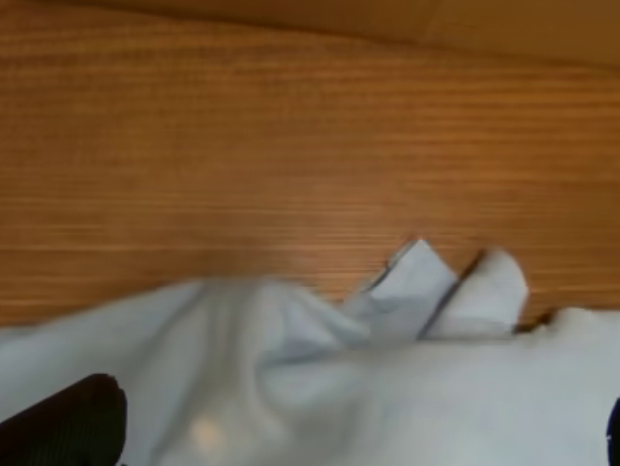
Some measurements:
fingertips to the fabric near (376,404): 6 inches
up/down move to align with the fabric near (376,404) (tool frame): 4 inches down
